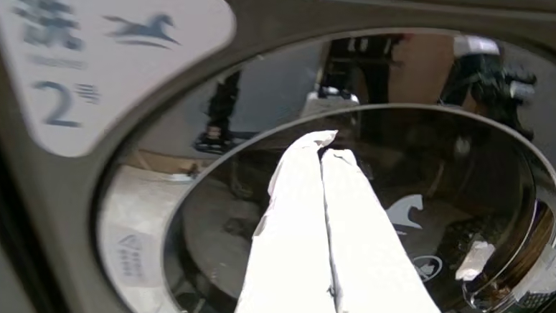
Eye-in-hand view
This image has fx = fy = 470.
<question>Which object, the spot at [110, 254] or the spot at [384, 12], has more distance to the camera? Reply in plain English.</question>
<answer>Of the spot at [110, 254] and the spot at [384, 12], the one with the larger depth is the spot at [110, 254].</answer>
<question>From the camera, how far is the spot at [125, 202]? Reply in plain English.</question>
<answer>The depth at the spot at [125, 202] is 16.7 in.</answer>
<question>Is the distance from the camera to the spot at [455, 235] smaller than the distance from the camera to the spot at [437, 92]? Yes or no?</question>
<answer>no</answer>
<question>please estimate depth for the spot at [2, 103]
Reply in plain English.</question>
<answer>The range from the camera to the spot at [2, 103] is 13.7 in.</answer>
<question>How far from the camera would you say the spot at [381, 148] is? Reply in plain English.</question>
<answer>Seen from the camera, the spot at [381, 148] lies at a depth of 15.3 in.</answer>
